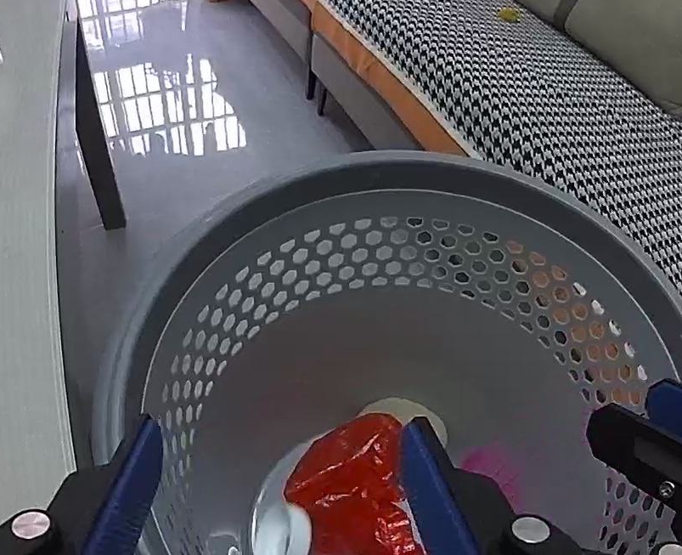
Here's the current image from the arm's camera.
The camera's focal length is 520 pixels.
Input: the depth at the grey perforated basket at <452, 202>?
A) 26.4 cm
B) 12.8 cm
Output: A)
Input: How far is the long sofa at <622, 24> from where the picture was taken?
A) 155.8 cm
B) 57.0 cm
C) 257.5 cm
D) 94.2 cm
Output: D)
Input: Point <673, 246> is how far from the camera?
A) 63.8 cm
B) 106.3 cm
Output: A)
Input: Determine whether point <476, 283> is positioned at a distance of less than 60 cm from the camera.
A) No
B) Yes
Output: B)
